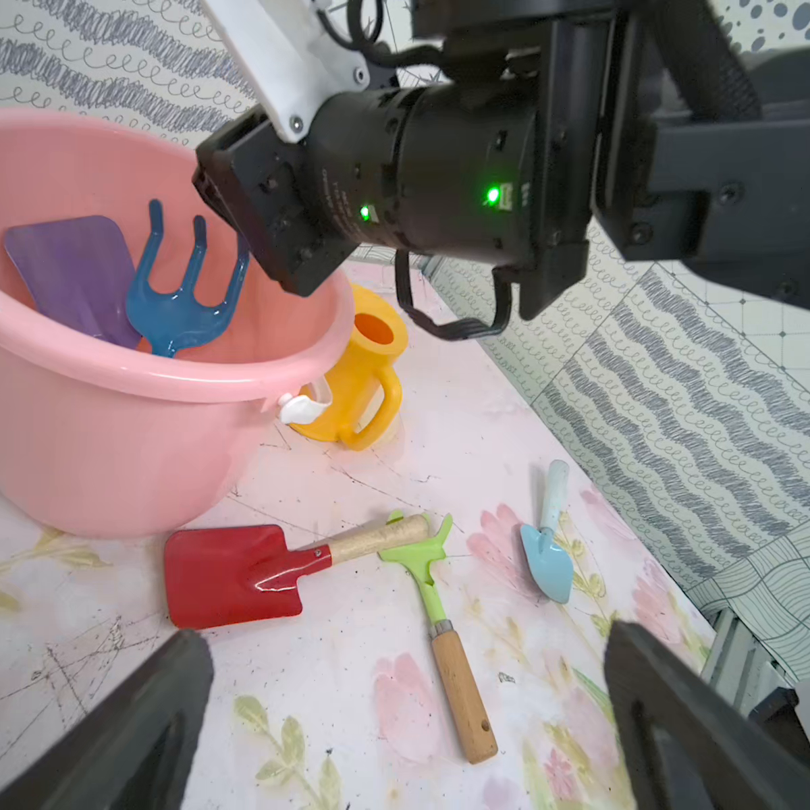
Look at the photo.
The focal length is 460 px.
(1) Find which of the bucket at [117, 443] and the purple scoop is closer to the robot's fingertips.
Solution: I'd say the bucket.
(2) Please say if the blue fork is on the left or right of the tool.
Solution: The blue fork? left.
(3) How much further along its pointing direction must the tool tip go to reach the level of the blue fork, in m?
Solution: About 0.247 meters.
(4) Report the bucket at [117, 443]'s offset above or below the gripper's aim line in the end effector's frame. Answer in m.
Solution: Go 0.030 meters down.
